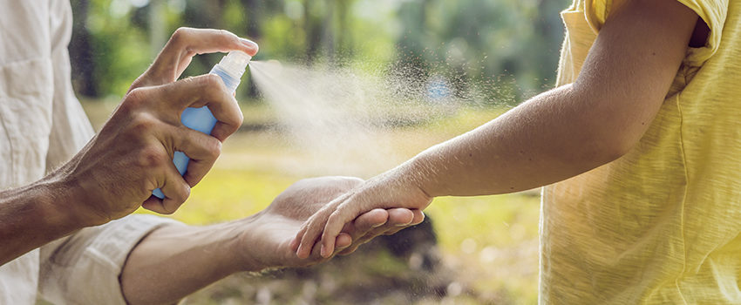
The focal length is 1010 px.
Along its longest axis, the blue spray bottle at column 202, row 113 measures 12 cm.
